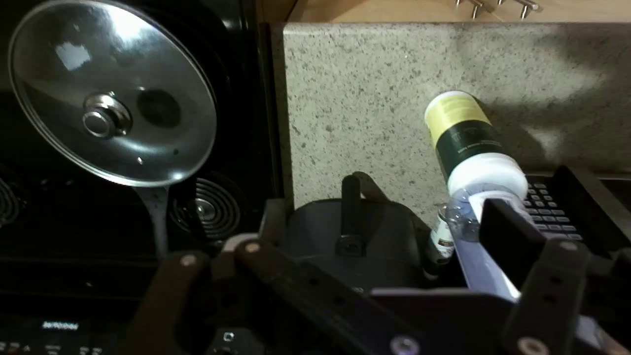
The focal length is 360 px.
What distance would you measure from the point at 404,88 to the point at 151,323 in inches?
21.86

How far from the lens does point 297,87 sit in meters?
0.587

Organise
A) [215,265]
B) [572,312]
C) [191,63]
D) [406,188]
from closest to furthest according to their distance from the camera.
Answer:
[572,312] → [215,265] → [191,63] → [406,188]

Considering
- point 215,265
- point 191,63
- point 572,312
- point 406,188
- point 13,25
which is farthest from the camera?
point 406,188

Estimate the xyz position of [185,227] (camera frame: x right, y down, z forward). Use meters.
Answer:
(-0.258, 0.096, 0.704)

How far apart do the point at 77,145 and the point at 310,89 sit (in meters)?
0.361

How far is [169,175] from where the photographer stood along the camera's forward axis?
1.823 ft

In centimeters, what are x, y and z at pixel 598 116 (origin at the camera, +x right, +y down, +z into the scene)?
(45.7, -10.1, 59.0)

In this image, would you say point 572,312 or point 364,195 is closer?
point 572,312

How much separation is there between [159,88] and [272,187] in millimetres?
243

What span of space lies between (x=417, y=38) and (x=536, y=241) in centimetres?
47.1

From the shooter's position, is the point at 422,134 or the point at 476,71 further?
the point at 422,134

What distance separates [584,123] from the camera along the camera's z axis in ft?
1.964

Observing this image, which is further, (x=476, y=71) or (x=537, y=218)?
(x=476, y=71)

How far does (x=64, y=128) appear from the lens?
0.519 m

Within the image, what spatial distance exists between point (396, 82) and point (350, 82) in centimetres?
7.2

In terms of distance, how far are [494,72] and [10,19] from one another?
70.7 centimetres

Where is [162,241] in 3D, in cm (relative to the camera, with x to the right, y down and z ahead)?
(-26.1, 10.7, 61.2)

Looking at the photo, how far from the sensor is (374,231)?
634 millimetres

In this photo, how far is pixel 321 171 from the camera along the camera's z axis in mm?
685

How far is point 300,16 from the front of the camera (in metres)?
0.688

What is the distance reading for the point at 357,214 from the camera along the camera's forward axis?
1.937 ft

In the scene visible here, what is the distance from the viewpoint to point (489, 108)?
0.591m
